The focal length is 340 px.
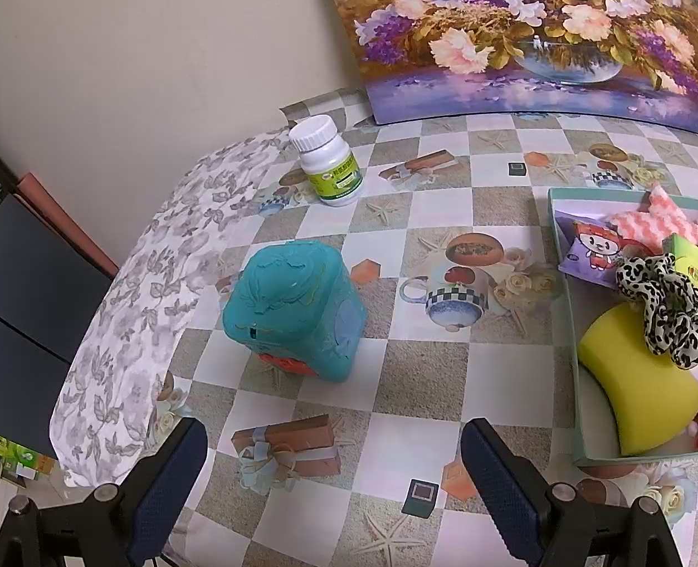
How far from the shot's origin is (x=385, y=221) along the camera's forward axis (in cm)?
35.7

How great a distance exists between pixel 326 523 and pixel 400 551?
57 millimetres

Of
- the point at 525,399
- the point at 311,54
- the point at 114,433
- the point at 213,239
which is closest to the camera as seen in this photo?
the point at 525,399

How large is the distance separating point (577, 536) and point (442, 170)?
0.386 m

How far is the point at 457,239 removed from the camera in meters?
0.308

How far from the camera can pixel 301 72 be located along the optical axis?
1.818ft

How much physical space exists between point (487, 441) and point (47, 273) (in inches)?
60.02

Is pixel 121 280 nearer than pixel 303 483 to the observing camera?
No

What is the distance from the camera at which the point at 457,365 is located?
0.779 ft

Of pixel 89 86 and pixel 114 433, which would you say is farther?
pixel 89 86

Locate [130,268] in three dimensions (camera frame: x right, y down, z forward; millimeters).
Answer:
(-408, -41, 548)

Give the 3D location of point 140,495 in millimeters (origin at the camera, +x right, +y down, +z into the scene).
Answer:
(-50, 49, 59)

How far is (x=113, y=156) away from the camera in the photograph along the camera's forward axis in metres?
0.810

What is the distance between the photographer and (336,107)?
1.774ft

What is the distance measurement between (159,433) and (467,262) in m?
0.352

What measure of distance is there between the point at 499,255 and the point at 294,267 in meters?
0.179

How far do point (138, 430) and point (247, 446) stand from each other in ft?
0.544

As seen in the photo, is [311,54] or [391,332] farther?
[311,54]

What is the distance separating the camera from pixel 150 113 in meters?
0.675

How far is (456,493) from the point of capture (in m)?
0.181

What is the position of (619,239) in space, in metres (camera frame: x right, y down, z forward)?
(0.204, -0.041, 0.198)

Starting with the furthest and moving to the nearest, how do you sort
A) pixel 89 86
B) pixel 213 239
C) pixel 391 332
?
1. pixel 89 86
2. pixel 213 239
3. pixel 391 332

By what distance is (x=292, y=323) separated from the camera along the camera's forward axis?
0.205 meters
